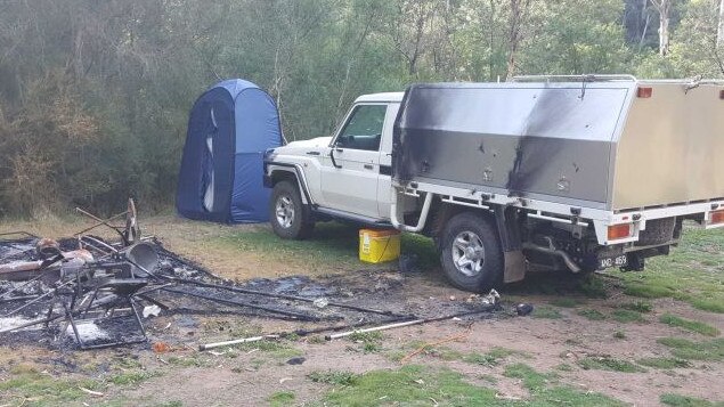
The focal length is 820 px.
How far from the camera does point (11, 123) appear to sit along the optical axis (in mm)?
12469

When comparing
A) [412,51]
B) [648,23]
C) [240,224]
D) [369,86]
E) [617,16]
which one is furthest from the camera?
[648,23]

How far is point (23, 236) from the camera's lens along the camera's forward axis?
11.8 m

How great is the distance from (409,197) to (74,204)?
654cm

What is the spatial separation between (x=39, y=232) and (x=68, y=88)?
2.36m

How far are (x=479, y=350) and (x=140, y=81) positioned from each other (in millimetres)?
9433

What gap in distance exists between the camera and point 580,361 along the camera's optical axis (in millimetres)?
6508

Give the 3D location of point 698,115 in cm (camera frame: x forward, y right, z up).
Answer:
(817, 336, 88)

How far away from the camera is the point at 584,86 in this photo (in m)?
7.80

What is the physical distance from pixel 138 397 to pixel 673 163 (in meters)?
5.48

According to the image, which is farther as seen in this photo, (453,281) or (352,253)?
(352,253)

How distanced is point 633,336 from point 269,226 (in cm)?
694

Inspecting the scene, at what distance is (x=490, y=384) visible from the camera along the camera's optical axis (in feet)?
19.2

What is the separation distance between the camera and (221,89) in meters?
13.2

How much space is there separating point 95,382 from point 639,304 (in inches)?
215

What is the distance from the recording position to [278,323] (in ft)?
24.3

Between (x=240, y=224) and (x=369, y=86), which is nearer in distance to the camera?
(x=240, y=224)

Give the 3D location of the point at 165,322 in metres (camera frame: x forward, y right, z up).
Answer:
(7.34, -1.76, -1.06)

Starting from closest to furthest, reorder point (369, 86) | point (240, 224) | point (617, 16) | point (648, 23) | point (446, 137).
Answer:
point (446, 137), point (240, 224), point (369, 86), point (617, 16), point (648, 23)

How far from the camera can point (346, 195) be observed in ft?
34.7

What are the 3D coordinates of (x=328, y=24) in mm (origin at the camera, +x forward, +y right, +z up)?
(15898, -643, 3482)

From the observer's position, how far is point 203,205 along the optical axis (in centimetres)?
1349
